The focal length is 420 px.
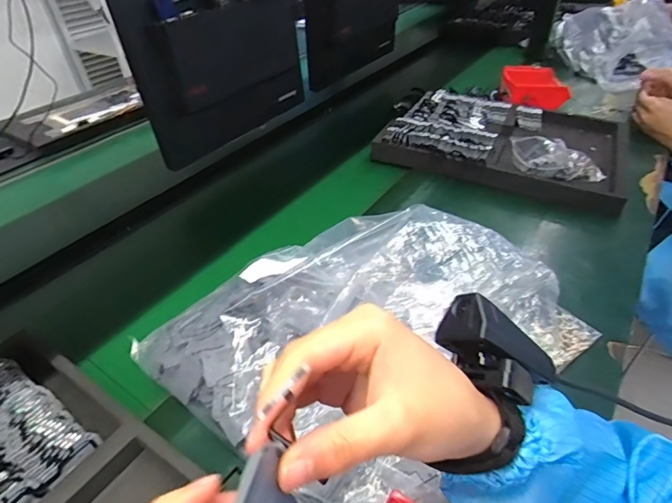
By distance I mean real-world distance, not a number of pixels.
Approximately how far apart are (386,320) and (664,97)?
991mm

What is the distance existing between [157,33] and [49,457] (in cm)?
54.6

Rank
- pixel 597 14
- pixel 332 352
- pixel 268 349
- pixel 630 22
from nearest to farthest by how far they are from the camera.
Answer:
pixel 332 352 < pixel 268 349 < pixel 630 22 < pixel 597 14

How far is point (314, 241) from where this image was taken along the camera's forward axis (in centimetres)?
51.7

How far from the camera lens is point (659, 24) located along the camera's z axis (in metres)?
1.154

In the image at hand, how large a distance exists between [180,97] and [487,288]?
1.845ft

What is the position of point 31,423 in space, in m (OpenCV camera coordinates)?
(-0.277, 0.157, 0.385)

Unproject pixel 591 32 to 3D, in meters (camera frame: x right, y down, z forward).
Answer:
(0.696, -0.598, 1.151)

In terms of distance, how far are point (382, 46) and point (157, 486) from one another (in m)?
1.112

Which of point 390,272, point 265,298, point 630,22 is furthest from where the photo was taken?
point 630,22

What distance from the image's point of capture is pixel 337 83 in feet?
3.417

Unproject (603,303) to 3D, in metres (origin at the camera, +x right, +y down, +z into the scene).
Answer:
(0.355, 0.069, 0.560)

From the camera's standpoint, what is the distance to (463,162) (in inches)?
29.12

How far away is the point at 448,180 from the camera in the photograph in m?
0.746

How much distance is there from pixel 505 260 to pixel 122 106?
39.83 inches

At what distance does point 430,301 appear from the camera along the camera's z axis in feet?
1.087

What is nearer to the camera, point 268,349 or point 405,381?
point 405,381

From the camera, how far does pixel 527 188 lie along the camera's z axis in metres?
0.710

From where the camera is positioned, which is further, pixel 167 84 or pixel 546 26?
pixel 546 26

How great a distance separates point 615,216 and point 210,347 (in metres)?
0.627

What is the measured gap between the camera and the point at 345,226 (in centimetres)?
48.6

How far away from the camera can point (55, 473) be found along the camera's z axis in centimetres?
35.4

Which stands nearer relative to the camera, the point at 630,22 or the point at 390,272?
the point at 390,272
